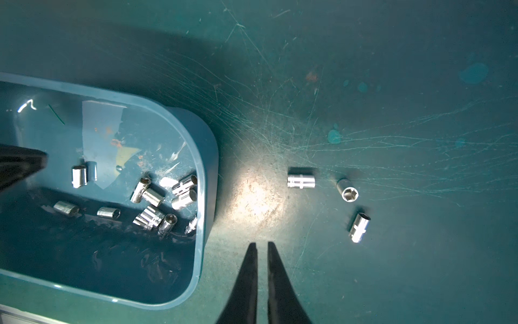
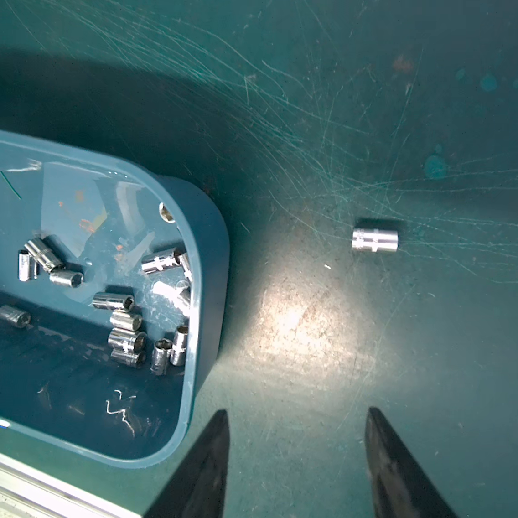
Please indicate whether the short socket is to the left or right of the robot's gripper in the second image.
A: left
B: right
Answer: B
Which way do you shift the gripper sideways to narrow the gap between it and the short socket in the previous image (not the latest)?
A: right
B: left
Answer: B
